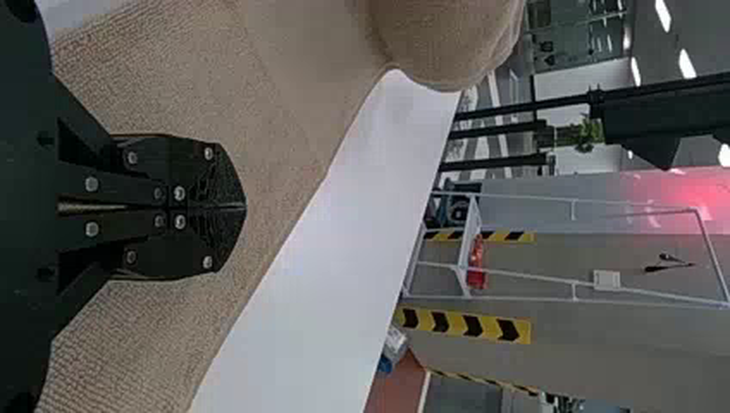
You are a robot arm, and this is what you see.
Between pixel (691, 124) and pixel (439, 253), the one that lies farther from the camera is pixel (439, 253).
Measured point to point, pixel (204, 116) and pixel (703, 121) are 7.5ft apart.
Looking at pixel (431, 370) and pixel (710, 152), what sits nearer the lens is pixel (431, 370).
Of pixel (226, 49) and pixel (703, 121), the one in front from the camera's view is pixel (226, 49).
